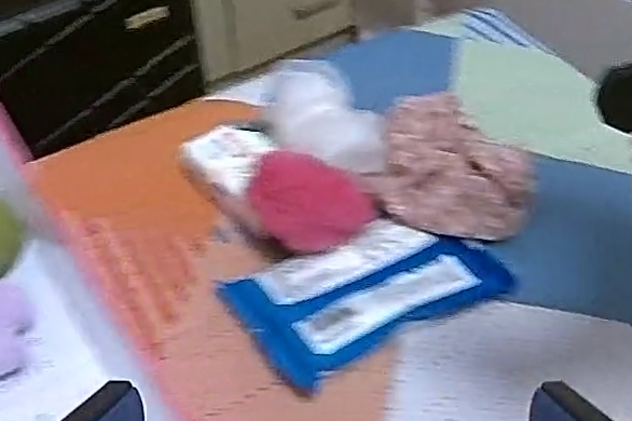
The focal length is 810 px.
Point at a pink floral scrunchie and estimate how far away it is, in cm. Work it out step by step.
Pixel: (455, 177)
Edges: (379, 149), (534, 185)
Span in the image = √((534 − 379)² + (185 − 149)²) = 159 px
True span ≈ 8.8 cm
Distance = focal length × true span ÷ span in the image = 810 × 8.8 ÷ 159 = 44.8 cm
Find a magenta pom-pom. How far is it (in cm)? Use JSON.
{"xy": [308, 201], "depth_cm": 40.1}
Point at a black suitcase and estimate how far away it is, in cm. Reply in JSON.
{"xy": [66, 39], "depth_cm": 92.6}
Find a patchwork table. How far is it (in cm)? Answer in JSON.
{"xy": [461, 404], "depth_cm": 37.0}
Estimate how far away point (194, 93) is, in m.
1.086
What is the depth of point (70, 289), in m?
0.362
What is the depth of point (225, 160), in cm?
46.2
